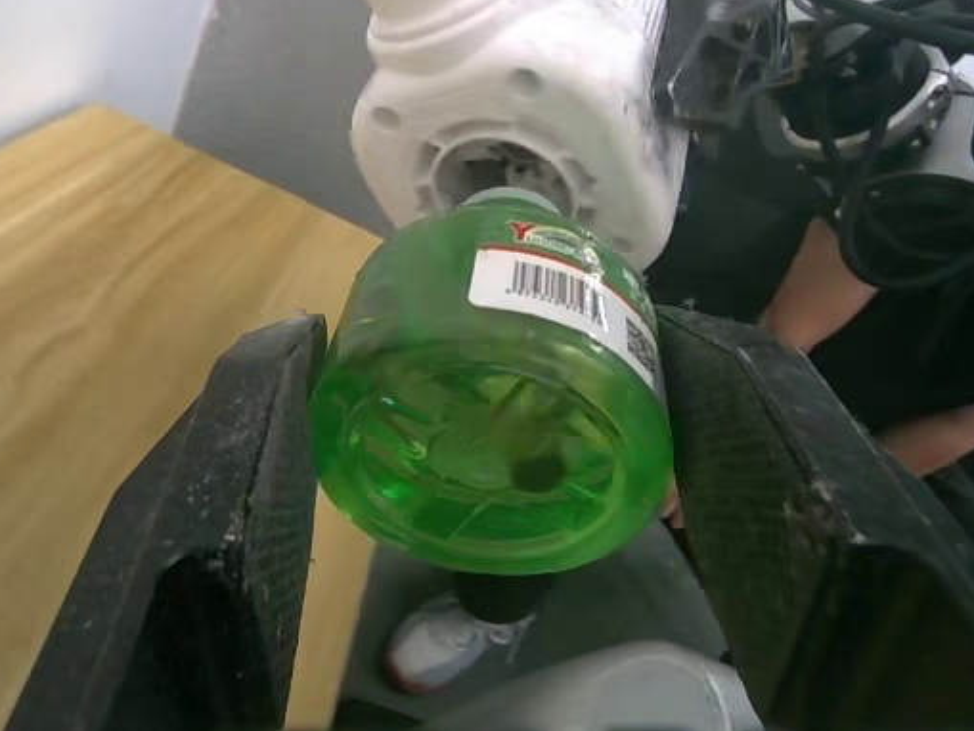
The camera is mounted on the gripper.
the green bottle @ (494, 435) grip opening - 4.0 cm.
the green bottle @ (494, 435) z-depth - 8.7 cm.
